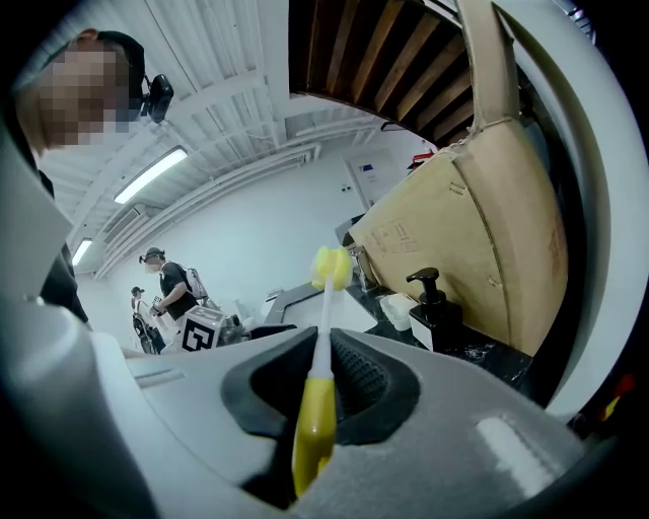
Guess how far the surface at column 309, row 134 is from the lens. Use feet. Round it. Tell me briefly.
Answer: About 6 ft.
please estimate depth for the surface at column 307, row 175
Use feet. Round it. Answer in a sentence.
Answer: It's roughly 8 ft from the lens.
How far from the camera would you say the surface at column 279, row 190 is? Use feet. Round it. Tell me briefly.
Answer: About 8 ft from the camera.
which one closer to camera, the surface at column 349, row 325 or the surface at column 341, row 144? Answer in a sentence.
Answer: The nearer one is the surface at column 349, row 325.
